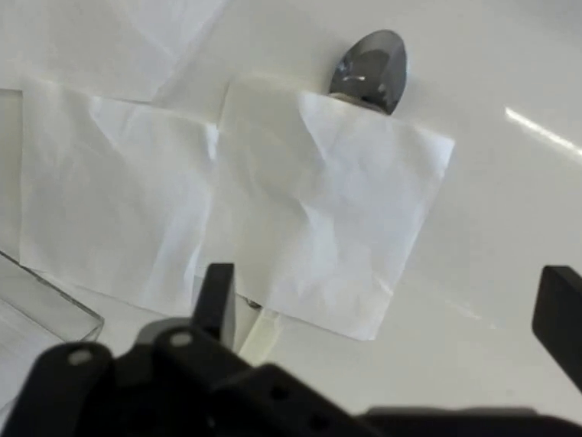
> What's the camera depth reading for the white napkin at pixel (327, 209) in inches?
12.3 inches
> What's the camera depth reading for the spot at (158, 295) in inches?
13.8 inches
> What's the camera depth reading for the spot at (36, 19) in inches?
12.4 inches
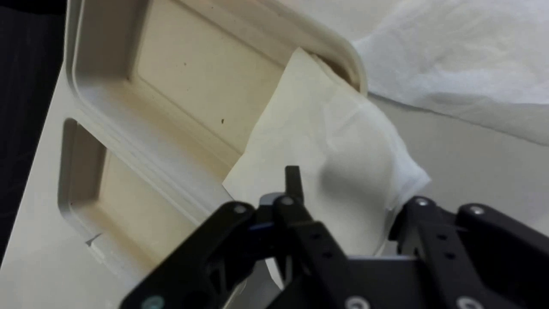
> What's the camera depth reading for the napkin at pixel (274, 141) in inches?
8.4 inches
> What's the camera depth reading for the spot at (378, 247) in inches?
6.1 inches
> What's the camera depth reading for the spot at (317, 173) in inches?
7.1 inches
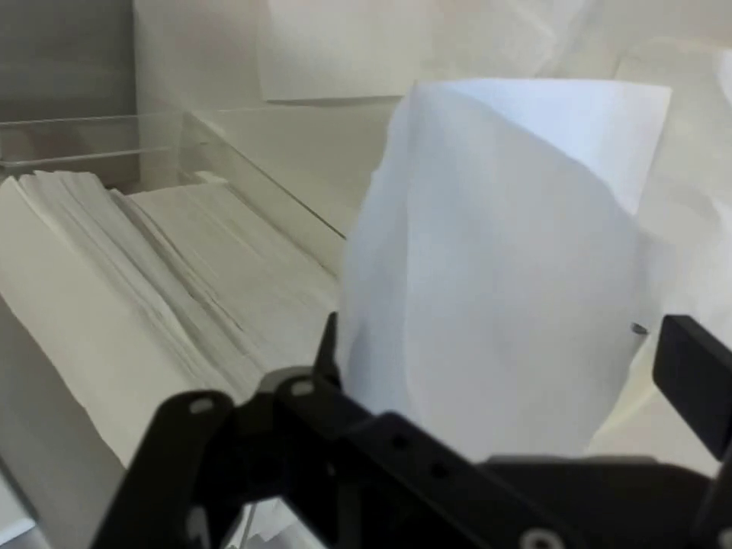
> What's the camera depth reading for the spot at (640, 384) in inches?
11.1 inches
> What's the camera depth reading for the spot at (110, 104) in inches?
20.5 inches
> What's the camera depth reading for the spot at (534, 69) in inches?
10.7 inches
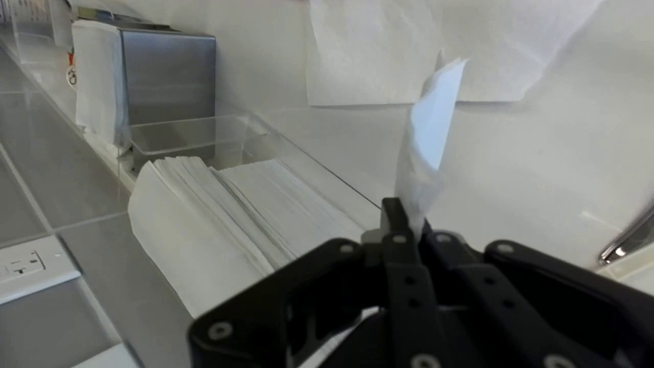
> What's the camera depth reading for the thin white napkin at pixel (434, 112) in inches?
6.2 inches
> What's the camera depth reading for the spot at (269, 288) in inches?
3.9 inches
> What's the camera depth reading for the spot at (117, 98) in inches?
16.7 inches
